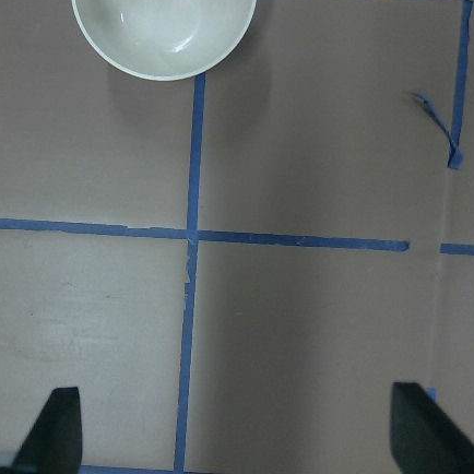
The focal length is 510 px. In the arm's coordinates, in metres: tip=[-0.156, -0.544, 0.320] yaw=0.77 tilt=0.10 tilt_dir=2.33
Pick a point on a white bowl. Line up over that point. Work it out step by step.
White bowl: pixel (164, 14)
Where the gripper would land: (208, 270)
Gap right in the image ≈ -0.036 m
Gap up in the image ≈ 0.238 m
Image right, in the arm's axes = (cos(yaw), sin(yaw)) = (cos(0.77), sin(0.77)) = (0.718, 0.696)
Image up, in the arm's axes = (-sin(yaw), cos(yaw)) = (-0.696, 0.718)
Move = gap right × image right + gap up × image up = -0.036 × (0.718, 0.696) + 0.238 × (-0.696, 0.718) = (-0.191, 0.146) m
Goal = tip + move = (-0.156, -0.544) + (-0.191, 0.146) = (-0.347, -0.398) m
Distance to move = √((-0.191)² + 0.146²) = 0.240 m
Lined up already (within 0.02 m)? 0.240 ≥ 0.02, so no
